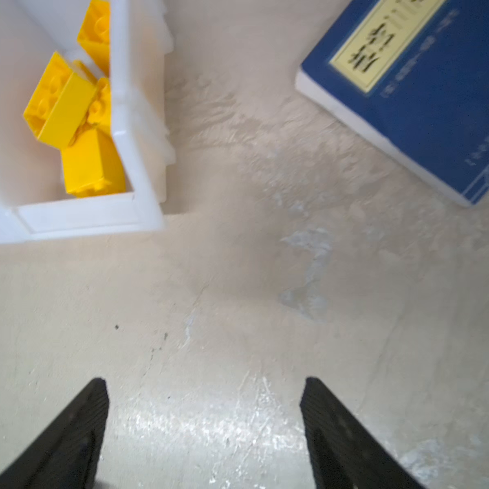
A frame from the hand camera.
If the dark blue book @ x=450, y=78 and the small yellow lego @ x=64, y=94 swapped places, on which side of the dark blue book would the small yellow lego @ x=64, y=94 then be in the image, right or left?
Right.
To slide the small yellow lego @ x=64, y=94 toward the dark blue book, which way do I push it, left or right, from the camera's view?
Right.
